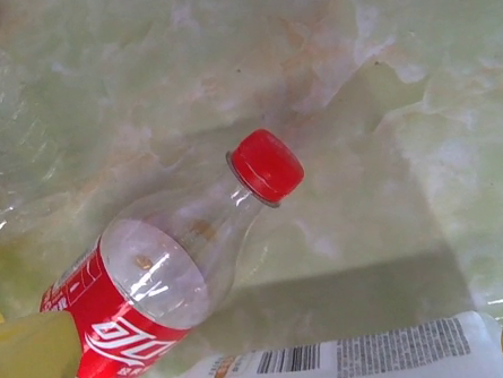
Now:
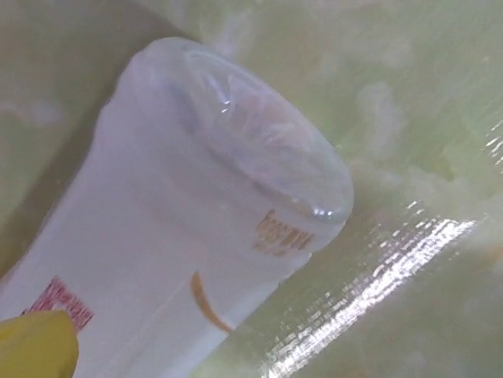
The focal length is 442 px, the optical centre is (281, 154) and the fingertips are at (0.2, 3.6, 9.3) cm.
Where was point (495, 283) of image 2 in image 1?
out of view
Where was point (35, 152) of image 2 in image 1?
[297, 264]
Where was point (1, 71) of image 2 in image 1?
[314, 202]
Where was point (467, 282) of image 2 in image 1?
out of view
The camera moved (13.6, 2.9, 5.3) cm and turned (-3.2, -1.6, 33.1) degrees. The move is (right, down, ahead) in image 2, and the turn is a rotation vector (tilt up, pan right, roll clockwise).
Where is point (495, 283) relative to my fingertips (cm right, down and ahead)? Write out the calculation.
Same point in image 1: out of view, so can't triangulate
Depth by eye ≈ 15.2 cm
Right of the camera ≈ 7.5 cm
Down from the camera ≈ 4.5 cm
From the fingertips = (right, down, depth) - fingertips = (7.5, 4.5, 15.2) - (0.2, 3.6, 9.3) = (7.3, 0.9, 5.9) cm
Is that point where the fingertips would close? no
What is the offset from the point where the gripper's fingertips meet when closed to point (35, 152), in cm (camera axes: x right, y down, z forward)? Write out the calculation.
Same point in image 1: (297, 264)
Lens distortion: small
With the camera's turn undone = (297, 264) rotated by (3.2, 1.6, -33.1) degrees = (359, 210)
Disparity in x = 359 - 35 = 324 px
Pixels from centre = 359 - 281 = 78 px
Depth = (focal length × move right - pixels from centre × move ahead) / disparity = (442 × 13.6 - 78 × 5.3) / 324 = (6011.2 - 413.4) / 324 = 5597.8 / 324 = 17.3 cm
Right of the camera = (x - centre x) × depth / focal length = (35 - 281) × 17.3 / 442 = -9.6 cm
Down from the camera = (y - centre y) × depth / focal length = (152 - 154) × 17.3 / 442 = -0.1 cm
From the fingertips = (right, down, depth) - fingertips = (-9.6, -0.1, 17.3) - (0.2, 3.6, 9.3) = (-9.8, -3.7, 8.0) cm
Is that point where the fingertips would close? no
